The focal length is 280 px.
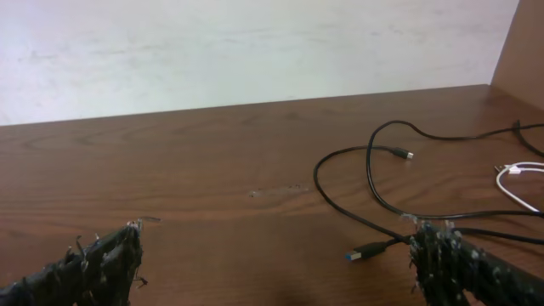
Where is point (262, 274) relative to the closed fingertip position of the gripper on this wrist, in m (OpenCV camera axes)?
(-0.007, 0.088, 0.179)

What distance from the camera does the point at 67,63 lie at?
57.2cm

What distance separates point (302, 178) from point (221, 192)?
11.6cm

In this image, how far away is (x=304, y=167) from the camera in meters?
0.417

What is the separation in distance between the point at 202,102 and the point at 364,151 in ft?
1.222

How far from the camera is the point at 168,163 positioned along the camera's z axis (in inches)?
17.98

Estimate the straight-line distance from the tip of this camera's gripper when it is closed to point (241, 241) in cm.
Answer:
22.8

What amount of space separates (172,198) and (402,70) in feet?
1.770

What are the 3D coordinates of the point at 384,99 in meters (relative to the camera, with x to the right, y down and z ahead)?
(0.252, -0.116, 0.602)

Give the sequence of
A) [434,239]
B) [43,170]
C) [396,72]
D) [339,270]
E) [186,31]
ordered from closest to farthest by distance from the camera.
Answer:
1. [434,239]
2. [339,270]
3. [43,170]
4. [186,31]
5. [396,72]

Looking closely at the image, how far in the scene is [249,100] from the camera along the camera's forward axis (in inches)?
24.78

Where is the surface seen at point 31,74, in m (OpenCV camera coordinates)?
(-0.507, -0.165, 0.582)

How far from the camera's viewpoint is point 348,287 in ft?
0.842

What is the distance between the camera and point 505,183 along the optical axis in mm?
356

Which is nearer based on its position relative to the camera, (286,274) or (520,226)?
(286,274)

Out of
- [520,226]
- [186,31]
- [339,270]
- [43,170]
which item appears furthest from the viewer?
[186,31]

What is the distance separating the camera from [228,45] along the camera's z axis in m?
0.564

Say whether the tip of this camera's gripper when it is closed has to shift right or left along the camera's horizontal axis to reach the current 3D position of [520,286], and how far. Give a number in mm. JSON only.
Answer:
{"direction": "right", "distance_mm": 52}

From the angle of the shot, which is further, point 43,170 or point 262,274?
point 43,170

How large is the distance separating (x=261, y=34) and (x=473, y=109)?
44.2 cm

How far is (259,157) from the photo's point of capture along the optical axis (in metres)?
0.451

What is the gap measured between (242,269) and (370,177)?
215 millimetres

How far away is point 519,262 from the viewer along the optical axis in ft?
0.869

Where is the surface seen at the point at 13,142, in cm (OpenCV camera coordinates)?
(-53.2, -2.0, 56.7)

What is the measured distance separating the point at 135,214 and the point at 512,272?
38.3 centimetres

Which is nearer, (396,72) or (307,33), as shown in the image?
(307,33)

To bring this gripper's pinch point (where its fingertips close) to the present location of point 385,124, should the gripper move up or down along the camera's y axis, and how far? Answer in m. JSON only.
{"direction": "up", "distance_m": 0.085}
